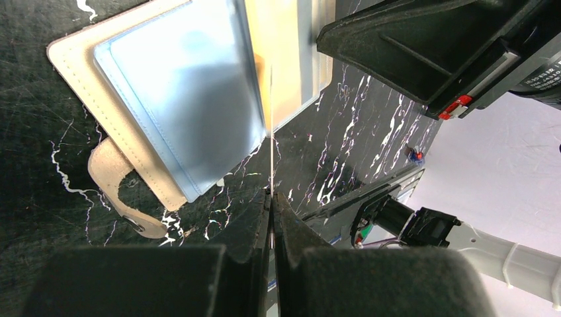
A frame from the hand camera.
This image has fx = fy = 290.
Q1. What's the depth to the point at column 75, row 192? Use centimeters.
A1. Roughly 12.7 centimeters.

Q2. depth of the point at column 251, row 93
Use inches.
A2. Roughly 6.6 inches.

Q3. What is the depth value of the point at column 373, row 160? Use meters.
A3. Roughly 0.432 meters.

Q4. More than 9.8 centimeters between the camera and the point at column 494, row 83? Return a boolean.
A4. True

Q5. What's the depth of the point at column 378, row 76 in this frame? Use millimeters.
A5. Roughly 181 millimeters.

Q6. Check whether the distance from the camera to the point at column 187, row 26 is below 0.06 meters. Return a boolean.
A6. False

